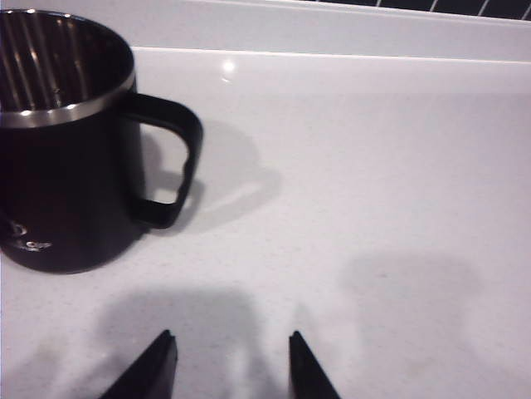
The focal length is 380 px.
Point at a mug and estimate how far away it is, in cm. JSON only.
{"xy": [67, 159], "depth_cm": 15.4}
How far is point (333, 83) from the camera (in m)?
0.413
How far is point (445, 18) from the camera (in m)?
0.469
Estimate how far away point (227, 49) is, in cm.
41.1
